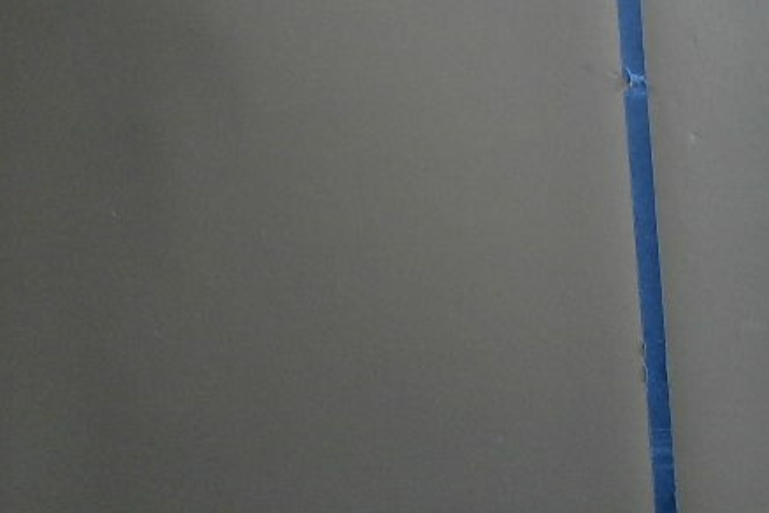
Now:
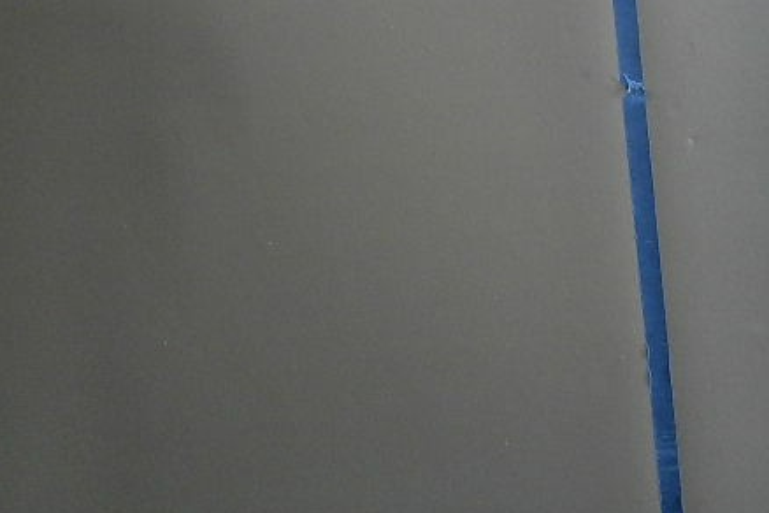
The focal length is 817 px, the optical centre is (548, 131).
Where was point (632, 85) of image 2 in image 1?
[634, 79]
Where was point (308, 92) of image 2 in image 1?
[304, 80]
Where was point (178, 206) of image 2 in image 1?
[169, 194]
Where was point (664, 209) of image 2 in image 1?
[664, 205]
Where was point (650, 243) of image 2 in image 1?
[649, 239]
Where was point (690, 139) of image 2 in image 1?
[692, 135]
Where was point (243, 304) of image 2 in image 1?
[234, 295]
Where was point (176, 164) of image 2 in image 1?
[168, 151]
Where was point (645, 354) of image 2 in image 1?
[642, 350]
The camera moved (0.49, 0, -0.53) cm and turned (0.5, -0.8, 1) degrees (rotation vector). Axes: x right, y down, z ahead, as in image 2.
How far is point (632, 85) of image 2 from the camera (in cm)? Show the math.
Match in image 1: (634, 79)
Lens distortion: small
Corrected for the turn = (634, 79) rotated by (-0.5, 0.8, -1) degrees = (645, 84)
Parallax in x = 645 − 632 = 13 px
Pixels from centre = 645 − 548 = 97 px
Depth = (focal length × move right − pixels from centre × move ahead) ÷ parallax = (817 × 0.49 − 97 × (-0.53)) ÷ 13 = (400.33 − (-51.41)) ÷ 13 = 451.74 ÷ 13 = 34.7 cm
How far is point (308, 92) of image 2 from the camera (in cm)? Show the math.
Match in image 1: (304, 80)
Lens distortion: small
Corrected for the turn = (304, 80) rotated by (-0.5, 0.8, -1) degrees = (316, 91)
Parallax in x = 316 − 308 = 8 px, too small to triangulate
Estimated depth ≈ 36.0 cm
